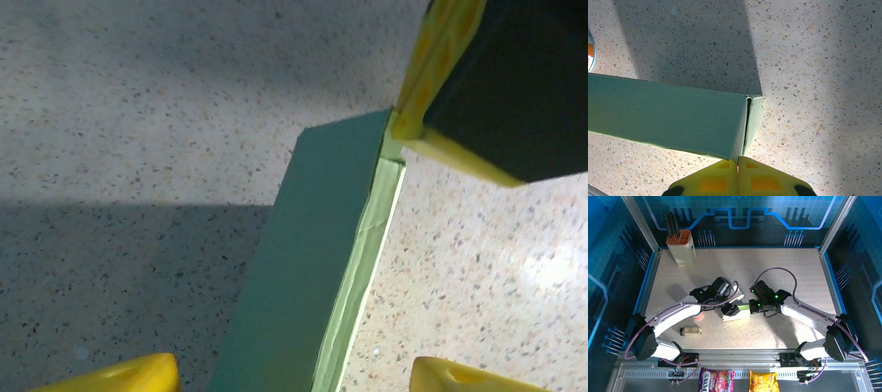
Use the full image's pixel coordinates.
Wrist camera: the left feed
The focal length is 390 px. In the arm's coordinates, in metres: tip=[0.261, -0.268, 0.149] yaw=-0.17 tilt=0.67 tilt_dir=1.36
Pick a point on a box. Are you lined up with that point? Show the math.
Box: pixel (298, 325)
Where the gripper would land if it went straight down: (291, 366)
Offset right in the image ≈ 0.002 m
Offset up in the image ≈ 0.012 m
Image right, in the arm's axes = (cos(yaw), sin(yaw)) = (cos(-0.17), sin(-0.17)) = (0.986, -0.169)
Image up, in the arm's axes = (-sin(yaw), cos(yaw)) = (0.169, 0.986)
Move = offset right · image right + offset up · image up = 0.002 · (0.986, -0.169) + 0.012 · (0.169, 0.986) = (0.004, 0.011) m
New position = tip + move = (0.261, -0.268) + (0.004, 0.011) = (0.265, -0.257) m
Length of the move = √(0.004² + 0.011²) = 0.012 m
Lined up (within 0.02 m)? 0.012 < 0.02, so yes
